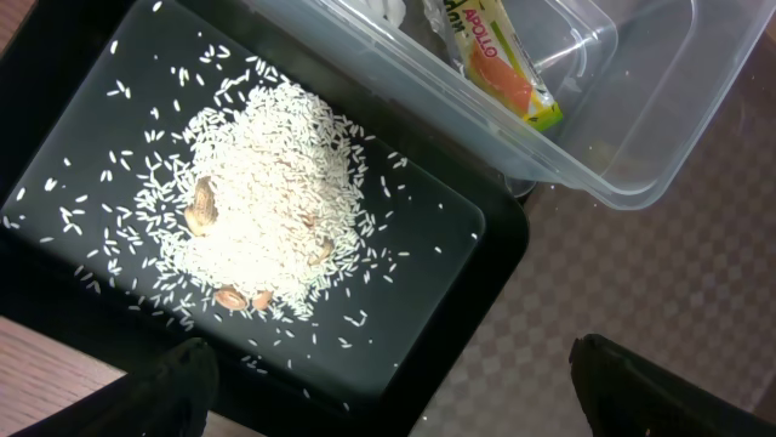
Euclidean distance, fingertips → the black tray located at column 449, row 287, in mm? Tell me briefly.
Estimated at 178 millimetres.
